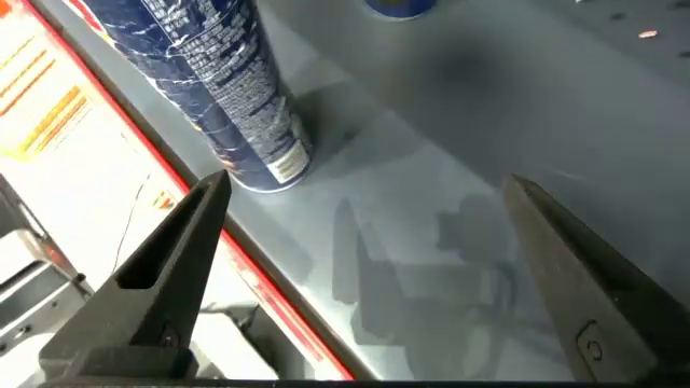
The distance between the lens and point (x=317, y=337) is 22.3cm.
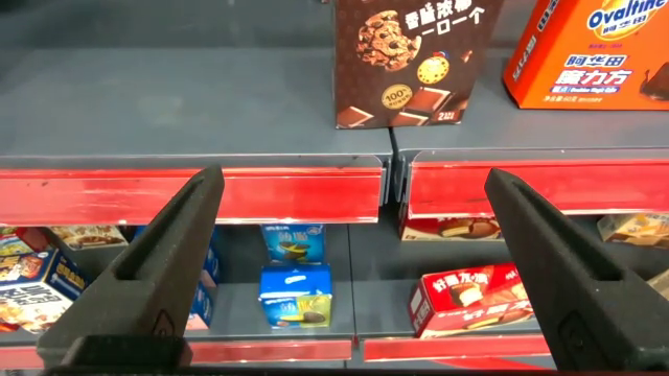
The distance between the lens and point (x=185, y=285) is 8.9cm.
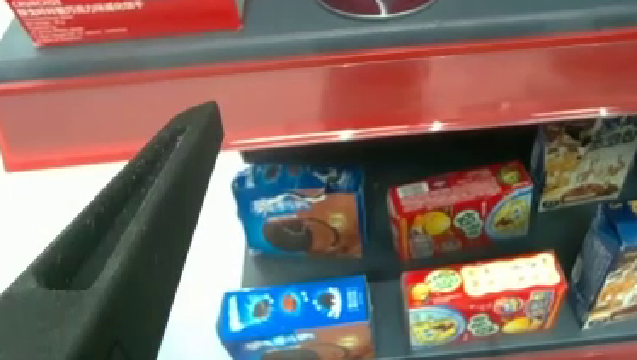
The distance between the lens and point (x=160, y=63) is 24.8cm.
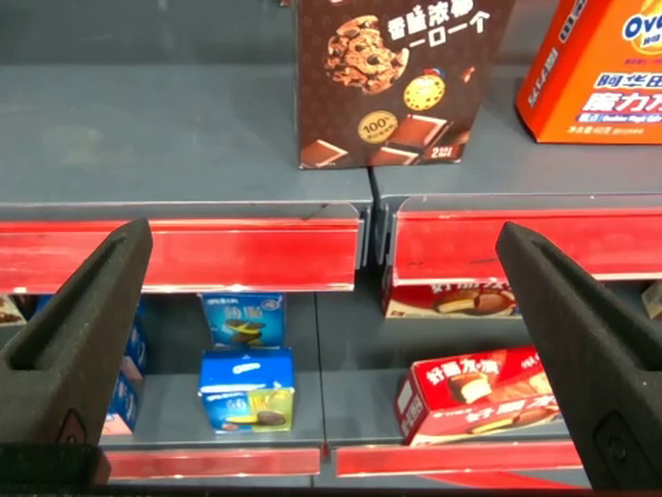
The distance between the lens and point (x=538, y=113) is 24.2cm.
